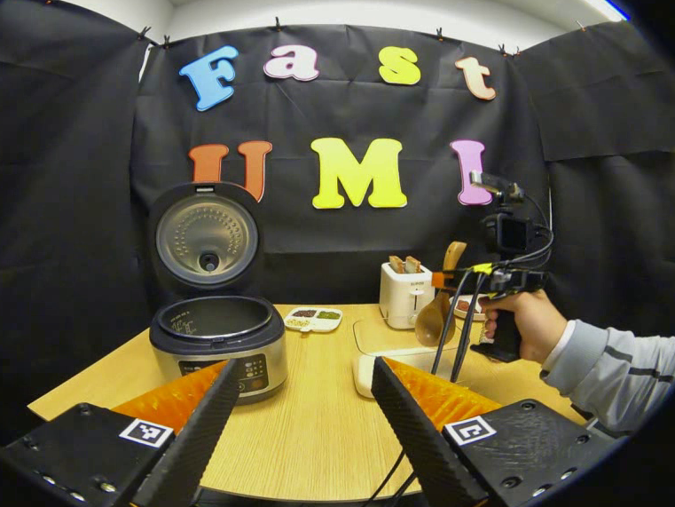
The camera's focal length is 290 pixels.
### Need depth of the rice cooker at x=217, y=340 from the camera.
0.354 meters

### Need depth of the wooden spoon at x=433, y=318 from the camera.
0.429 meters

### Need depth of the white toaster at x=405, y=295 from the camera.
0.712 meters

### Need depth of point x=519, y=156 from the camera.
1.010 meters

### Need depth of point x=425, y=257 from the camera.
1.038 meters

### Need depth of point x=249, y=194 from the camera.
0.482 meters

